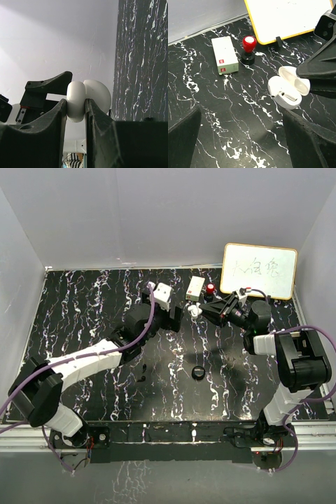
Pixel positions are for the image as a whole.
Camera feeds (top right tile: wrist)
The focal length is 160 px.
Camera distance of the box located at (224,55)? 16.3 inches
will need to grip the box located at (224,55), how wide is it 2.1 inches
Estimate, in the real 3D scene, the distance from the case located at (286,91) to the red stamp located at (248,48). 9.6 inches
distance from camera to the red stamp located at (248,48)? 15.8 inches
